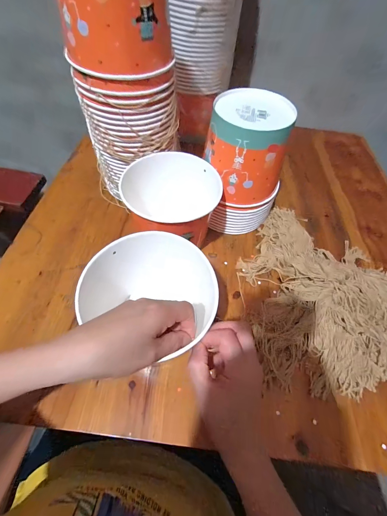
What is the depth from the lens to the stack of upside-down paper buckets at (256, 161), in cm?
46.3
